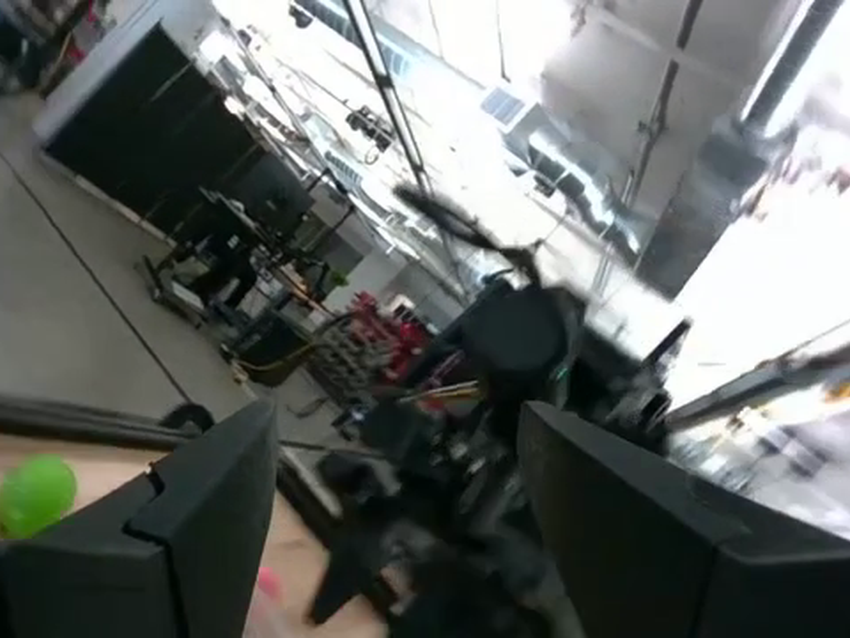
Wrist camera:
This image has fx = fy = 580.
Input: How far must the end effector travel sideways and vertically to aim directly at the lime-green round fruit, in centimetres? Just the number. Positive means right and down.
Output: -24.1, +20.2
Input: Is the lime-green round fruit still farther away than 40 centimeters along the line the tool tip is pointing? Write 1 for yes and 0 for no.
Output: 0
